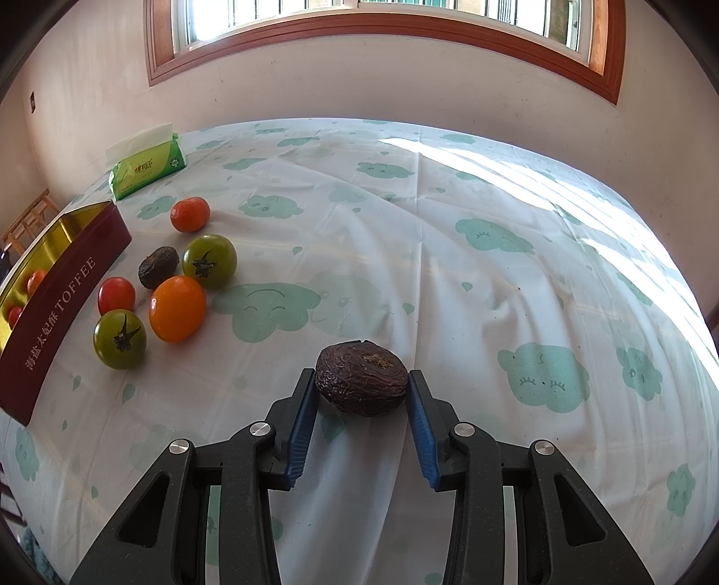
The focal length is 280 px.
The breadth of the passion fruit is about 0.038 m.
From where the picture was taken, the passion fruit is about 0.103 m away.
